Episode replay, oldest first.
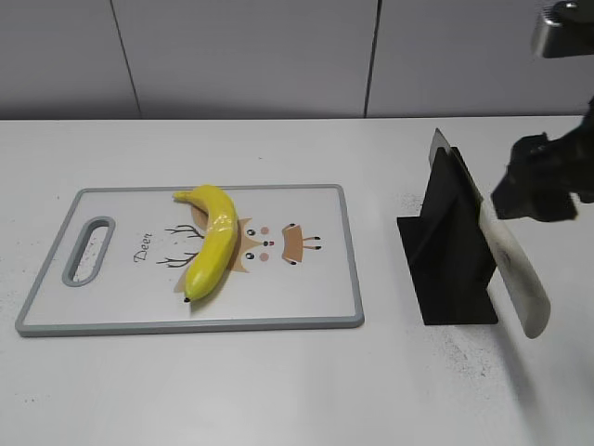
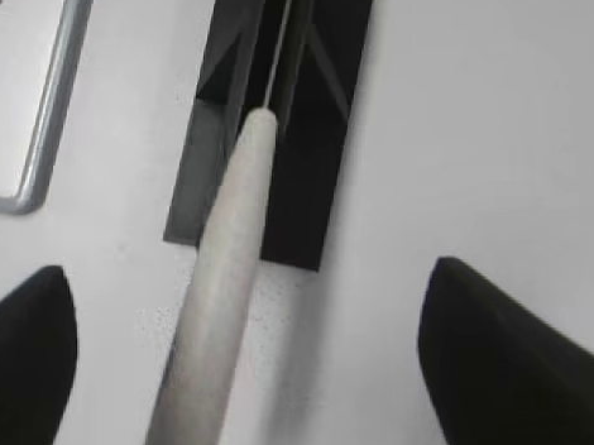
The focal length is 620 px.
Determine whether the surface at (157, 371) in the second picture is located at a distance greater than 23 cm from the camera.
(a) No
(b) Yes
b

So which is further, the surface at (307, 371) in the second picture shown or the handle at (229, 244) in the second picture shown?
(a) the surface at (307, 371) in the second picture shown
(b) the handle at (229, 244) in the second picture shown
a

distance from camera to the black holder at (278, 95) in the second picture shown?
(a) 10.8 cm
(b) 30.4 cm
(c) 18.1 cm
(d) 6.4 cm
c

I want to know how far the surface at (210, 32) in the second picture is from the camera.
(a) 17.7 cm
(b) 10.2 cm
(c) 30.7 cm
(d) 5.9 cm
c

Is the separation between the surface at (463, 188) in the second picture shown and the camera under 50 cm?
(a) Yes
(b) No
a

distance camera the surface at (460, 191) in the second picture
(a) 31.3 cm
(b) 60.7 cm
a

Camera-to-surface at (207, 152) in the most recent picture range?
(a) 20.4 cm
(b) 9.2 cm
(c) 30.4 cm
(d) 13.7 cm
c

